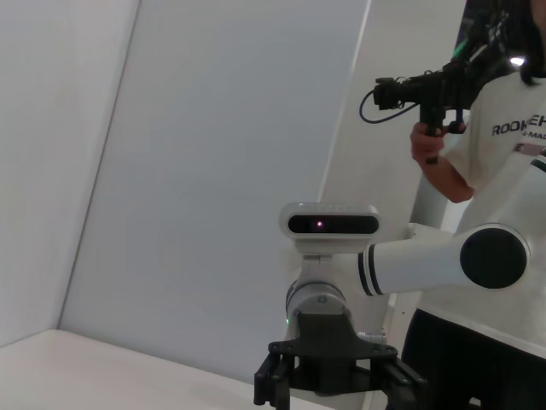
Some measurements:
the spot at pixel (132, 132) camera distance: 0.893 meters
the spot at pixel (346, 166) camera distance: 1.928 meters
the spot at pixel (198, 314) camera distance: 0.915 meters
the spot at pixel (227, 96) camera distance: 0.888 meters
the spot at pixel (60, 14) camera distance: 0.715 meters
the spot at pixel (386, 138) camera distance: 1.900 meters
